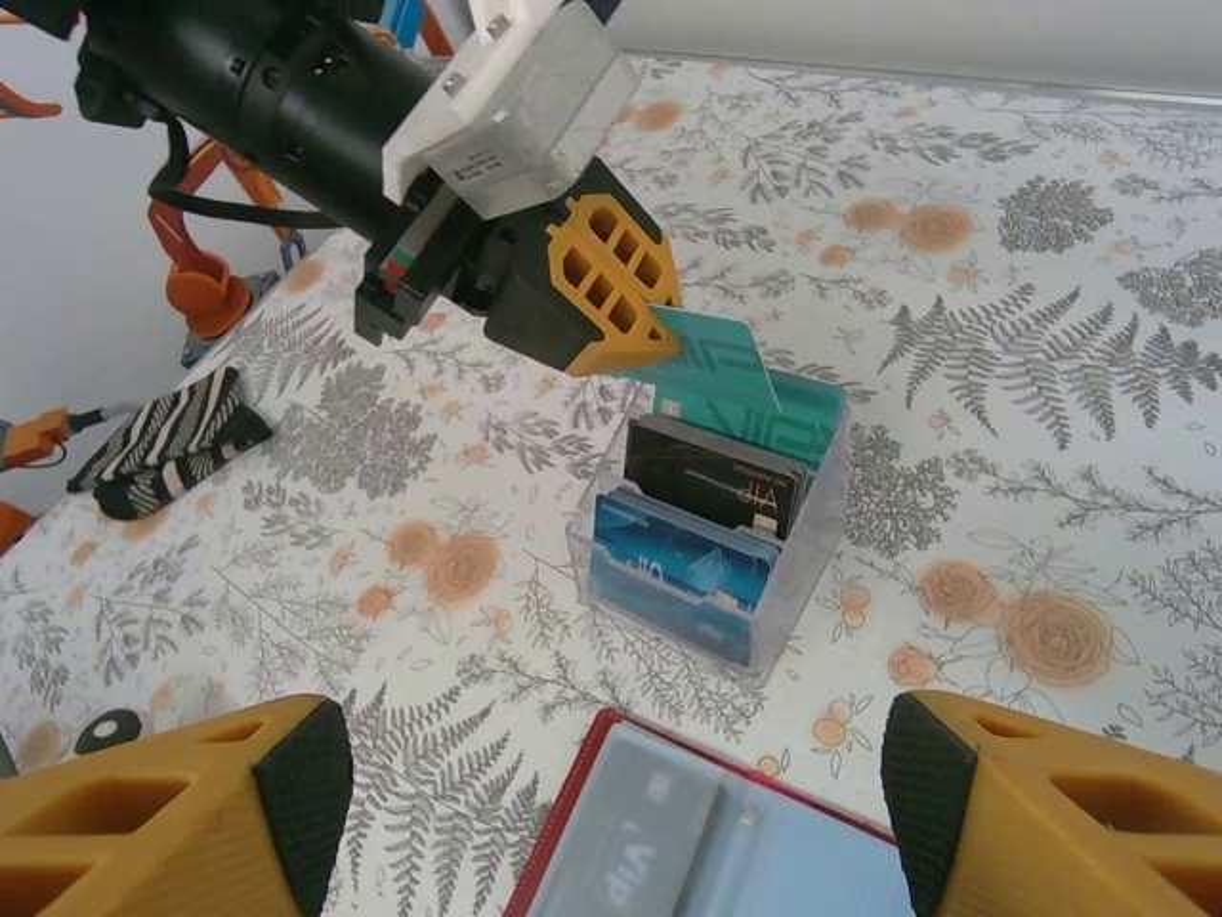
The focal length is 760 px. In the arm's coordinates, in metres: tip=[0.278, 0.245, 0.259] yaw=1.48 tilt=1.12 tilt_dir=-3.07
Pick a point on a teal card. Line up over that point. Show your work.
Teal card: at (722, 367)
Spot straight below the gripper: (833, 914)
Gap right in the image ≈ 0.002 m
Gap up in the image ≈ 0.167 m
Image right, in the arm's axes = (cos(yaw), sin(yaw)) = (cos(1.48), sin(1.48)) = (0.091, 0.996)
Image up, in the arm's axes = (-sin(yaw), cos(yaw)) = (-0.996, 0.091)
Move = gap right × image right + gap up × image up = 0.002 × (0.091, 0.996) + 0.167 × (-0.996, 0.091) = (-0.166, 0.017) m
Target = tip + move = (0.278, 0.245) + (-0.166, 0.017) = (0.112, 0.262) m
Length of the move = √((-0.166)² + 0.017²) = 0.167 m
Lined up already (within 0.02 m)? 0.167 ≥ 0.02, so no
